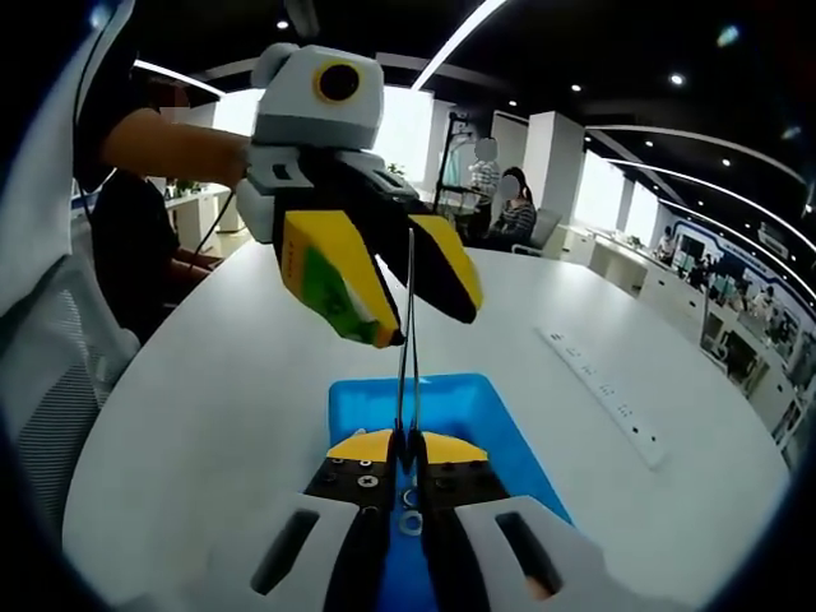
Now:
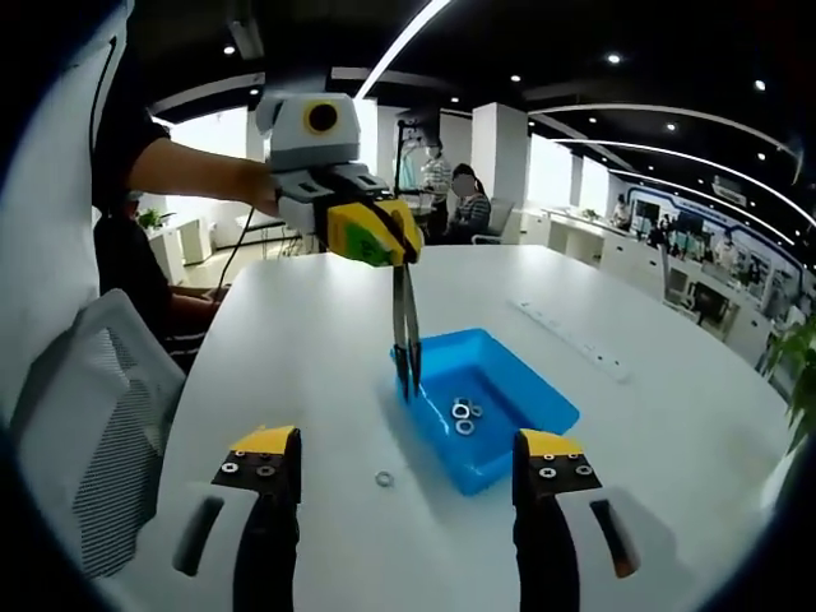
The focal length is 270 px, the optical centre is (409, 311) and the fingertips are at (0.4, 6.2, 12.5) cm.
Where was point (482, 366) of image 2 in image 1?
[471, 426]
